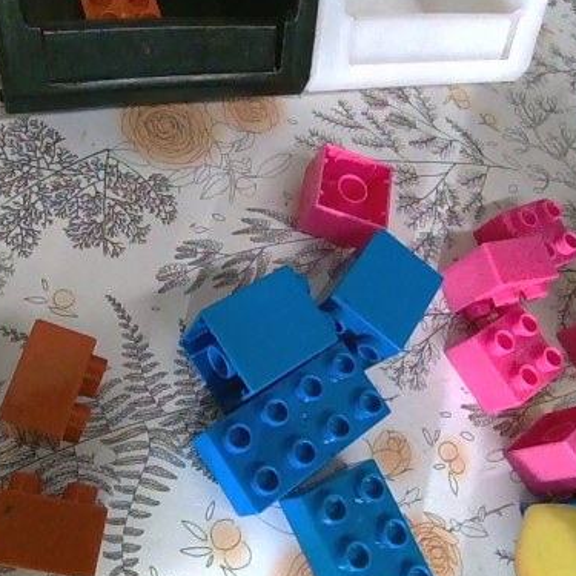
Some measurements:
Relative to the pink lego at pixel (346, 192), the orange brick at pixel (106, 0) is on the left in the image.
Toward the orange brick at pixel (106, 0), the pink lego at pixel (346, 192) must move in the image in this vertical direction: up.
